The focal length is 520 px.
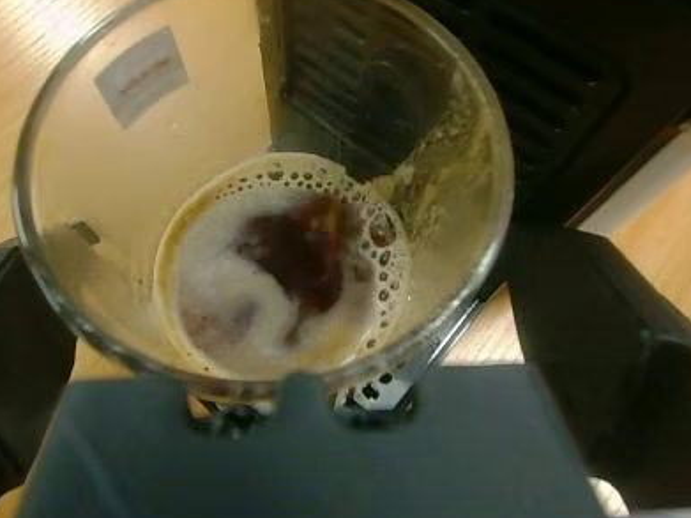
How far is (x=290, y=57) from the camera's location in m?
0.109

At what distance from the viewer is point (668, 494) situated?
0.079 metres

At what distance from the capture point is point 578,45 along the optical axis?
0.081m

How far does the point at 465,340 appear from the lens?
0.594ft

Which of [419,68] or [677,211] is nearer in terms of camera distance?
[419,68]

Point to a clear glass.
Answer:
(262, 161)

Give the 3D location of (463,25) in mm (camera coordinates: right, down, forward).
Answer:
(20, -39, 91)

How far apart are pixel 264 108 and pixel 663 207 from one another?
159mm

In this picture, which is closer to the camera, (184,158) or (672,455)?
(672,455)

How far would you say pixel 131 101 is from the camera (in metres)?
0.093

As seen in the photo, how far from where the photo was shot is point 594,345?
88 mm

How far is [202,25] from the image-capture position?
94mm

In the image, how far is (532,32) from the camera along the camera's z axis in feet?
0.276

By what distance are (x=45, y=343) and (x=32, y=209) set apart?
0.033 m

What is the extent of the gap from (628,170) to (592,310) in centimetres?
2.9

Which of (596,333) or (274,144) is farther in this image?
(274,144)

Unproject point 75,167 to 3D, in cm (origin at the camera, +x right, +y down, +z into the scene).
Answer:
(-4.5, -1.5, 8.3)

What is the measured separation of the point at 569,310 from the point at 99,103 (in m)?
0.088

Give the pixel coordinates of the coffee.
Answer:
(281, 274)
